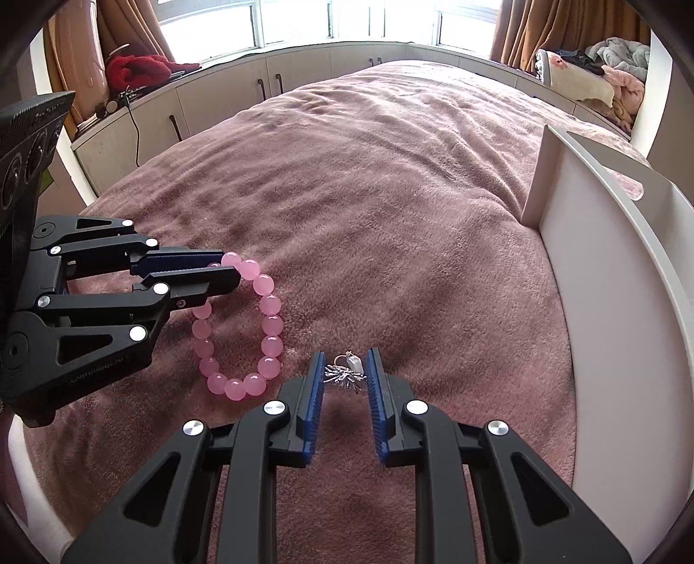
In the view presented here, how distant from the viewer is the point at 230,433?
0.220 feet

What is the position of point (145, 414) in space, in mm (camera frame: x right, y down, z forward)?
(-121, 75, 113)

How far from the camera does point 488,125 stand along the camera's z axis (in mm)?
286

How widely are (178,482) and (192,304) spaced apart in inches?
3.74

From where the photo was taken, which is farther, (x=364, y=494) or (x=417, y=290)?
(x=417, y=290)

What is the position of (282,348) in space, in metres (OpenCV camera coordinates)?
(-0.035, 0.033, 0.140)

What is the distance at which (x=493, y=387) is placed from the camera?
11.8 centimetres

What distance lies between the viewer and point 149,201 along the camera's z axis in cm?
21.5

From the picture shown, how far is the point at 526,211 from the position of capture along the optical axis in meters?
0.194

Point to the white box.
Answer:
(607, 278)

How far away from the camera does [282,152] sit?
24.3 centimetres

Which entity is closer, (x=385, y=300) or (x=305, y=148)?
(x=385, y=300)

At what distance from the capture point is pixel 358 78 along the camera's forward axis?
419mm

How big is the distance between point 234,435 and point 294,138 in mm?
287

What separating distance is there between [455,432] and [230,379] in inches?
4.64

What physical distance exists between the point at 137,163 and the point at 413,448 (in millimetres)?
901

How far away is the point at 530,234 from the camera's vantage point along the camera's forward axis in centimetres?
18.5

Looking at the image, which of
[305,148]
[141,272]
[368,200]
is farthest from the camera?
[305,148]
